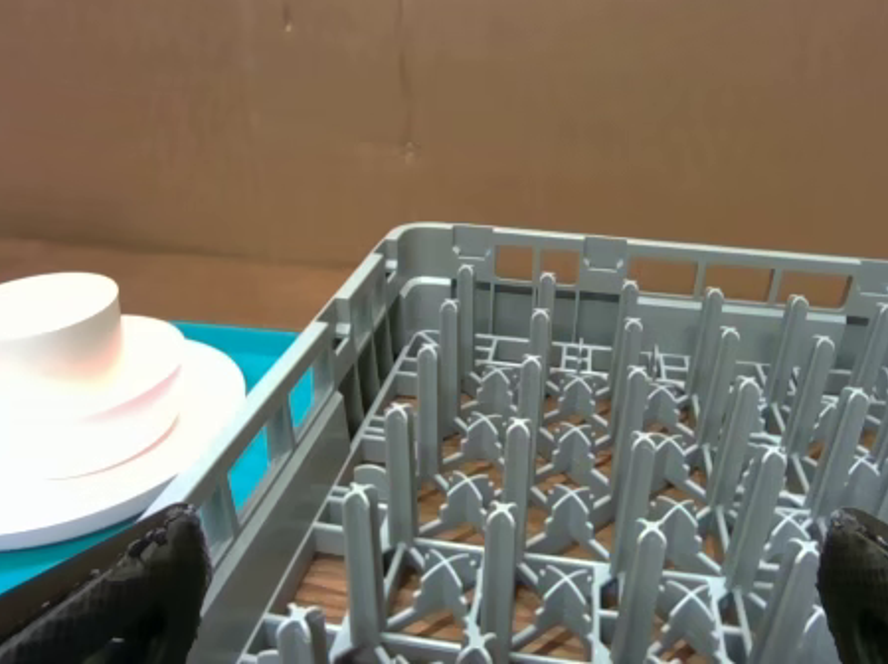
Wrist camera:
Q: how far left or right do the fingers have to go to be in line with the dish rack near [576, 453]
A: Lining my fingers up with the dish rack near [576, 453] takes a sideways move of 0.036 meters right.
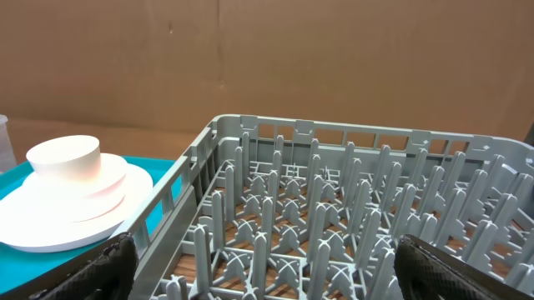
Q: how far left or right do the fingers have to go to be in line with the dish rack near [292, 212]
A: Lining my fingers up with the dish rack near [292, 212] takes a sideways move of 0.036 meters right.
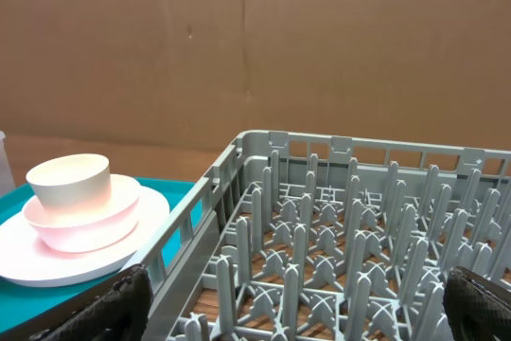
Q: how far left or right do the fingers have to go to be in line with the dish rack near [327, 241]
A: Lining my fingers up with the dish rack near [327, 241] takes a sideways move of 0.036 meters right.
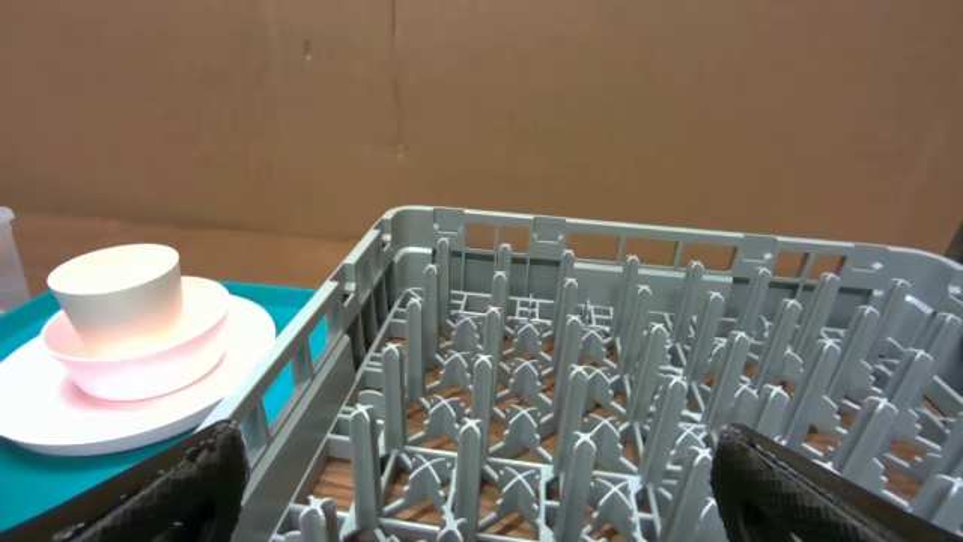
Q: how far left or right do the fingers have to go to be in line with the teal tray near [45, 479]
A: Lining my fingers up with the teal tray near [45, 479] takes a sideways move of 0.260 meters left.
